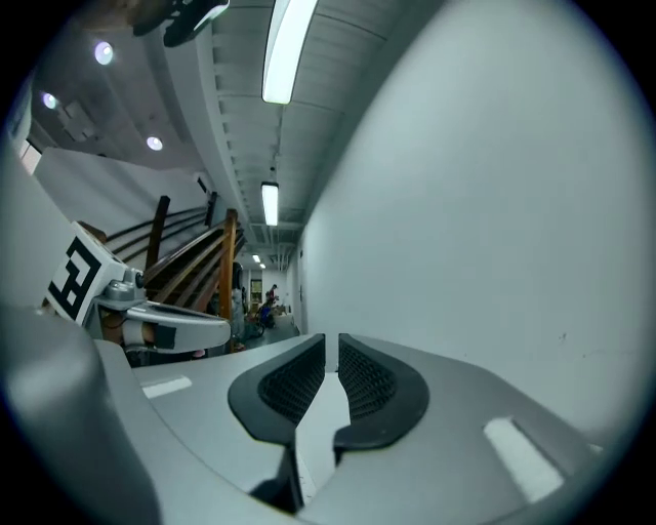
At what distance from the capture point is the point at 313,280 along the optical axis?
6.750ft

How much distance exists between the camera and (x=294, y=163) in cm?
171.1

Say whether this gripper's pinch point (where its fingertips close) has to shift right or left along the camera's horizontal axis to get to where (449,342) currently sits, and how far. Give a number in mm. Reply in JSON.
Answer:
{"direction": "right", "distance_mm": 355}

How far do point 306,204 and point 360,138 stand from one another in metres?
1.940

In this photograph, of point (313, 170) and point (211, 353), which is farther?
point (313, 170)

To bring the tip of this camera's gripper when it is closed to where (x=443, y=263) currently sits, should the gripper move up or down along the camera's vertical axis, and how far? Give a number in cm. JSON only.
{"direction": "up", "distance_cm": 4.0}

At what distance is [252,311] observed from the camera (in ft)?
13.234

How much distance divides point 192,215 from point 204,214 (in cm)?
73.6

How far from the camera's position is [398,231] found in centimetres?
58.9

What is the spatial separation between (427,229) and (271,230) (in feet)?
10.617

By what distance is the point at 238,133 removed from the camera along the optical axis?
1175mm

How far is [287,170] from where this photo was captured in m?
1.823

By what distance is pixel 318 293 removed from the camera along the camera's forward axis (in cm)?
178.1

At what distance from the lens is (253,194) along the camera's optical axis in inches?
90.50

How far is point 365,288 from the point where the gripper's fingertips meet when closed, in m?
0.751

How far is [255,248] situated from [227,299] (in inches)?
89.18

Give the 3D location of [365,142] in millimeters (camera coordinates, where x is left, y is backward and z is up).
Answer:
(-219, -804, 716)

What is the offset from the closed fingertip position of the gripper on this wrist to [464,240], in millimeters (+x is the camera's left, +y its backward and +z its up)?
(-367, -227, 101)

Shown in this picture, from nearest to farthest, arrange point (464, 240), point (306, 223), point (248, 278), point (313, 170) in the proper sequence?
point (464, 240) < point (313, 170) < point (306, 223) < point (248, 278)

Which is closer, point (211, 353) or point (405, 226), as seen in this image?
point (405, 226)

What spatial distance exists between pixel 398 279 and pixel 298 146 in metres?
1.684

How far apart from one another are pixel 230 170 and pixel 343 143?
1.406 meters

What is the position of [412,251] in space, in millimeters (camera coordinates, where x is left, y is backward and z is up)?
(-299, -518, 25)

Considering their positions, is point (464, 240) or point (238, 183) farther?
point (238, 183)

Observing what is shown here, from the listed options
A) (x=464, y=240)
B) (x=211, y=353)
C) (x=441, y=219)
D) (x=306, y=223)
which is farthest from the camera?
(x=306, y=223)

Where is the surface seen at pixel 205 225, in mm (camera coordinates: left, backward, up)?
(3664, -3786, 989)

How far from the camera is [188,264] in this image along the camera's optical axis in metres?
1.073
